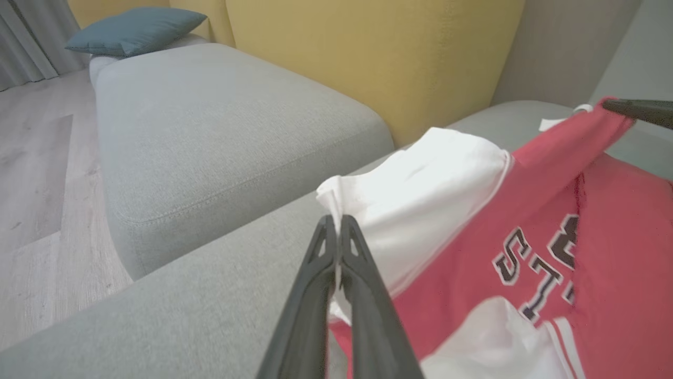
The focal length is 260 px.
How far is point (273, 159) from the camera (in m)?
0.443
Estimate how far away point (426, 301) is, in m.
0.187
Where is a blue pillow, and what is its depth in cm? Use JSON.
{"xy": [137, 28], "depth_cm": 106.5}
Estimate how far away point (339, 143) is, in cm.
49.9
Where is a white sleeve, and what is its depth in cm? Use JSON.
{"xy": [420, 185], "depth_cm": 15.0}
